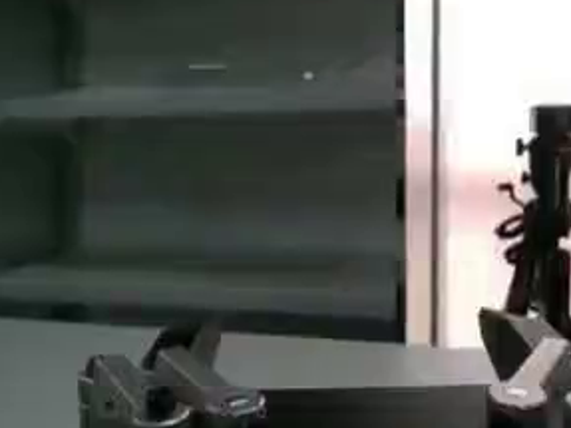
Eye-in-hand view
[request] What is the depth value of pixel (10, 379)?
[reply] 64 centimeters
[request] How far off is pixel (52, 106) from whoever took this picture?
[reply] 130 centimeters
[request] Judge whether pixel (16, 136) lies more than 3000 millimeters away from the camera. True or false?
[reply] false
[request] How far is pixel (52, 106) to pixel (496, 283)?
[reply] 104 centimeters
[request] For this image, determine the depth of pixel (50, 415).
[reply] 55 centimeters
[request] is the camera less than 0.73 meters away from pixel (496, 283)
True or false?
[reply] false
